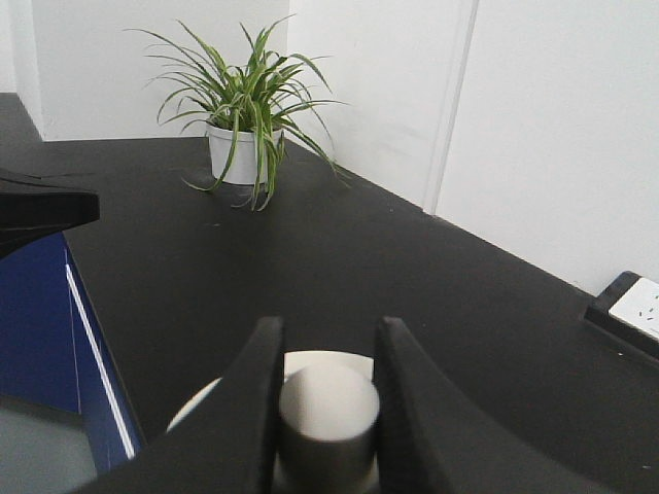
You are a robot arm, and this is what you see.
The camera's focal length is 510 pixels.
Input: Would you say the point at <199, 145> sits under 10 feet away from the camera? True or false?
Output: true
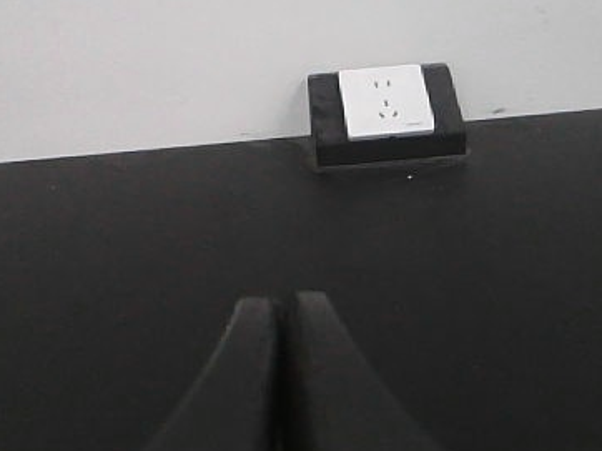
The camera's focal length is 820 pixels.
Input: Would you say the point at <128, 95> sits under 1 foot away from the camera? True or false?
Output: false
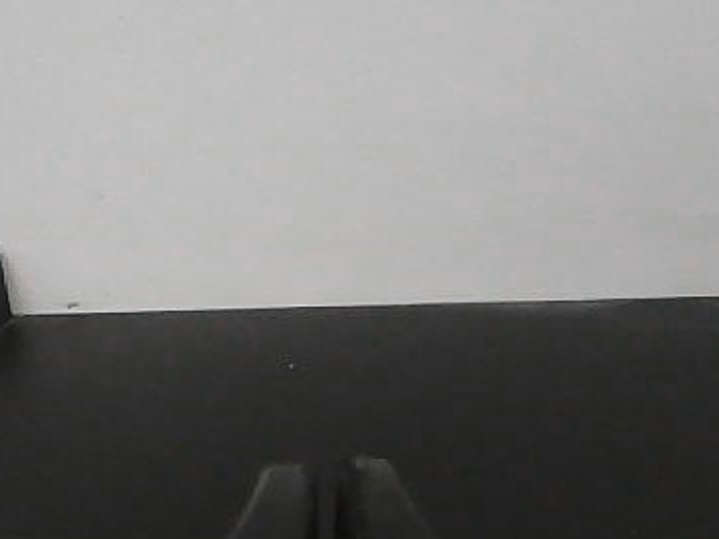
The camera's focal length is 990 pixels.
Input: Would you say the point at <393, 23> sits under 4 feet away from the camera? True or false?
Output: true
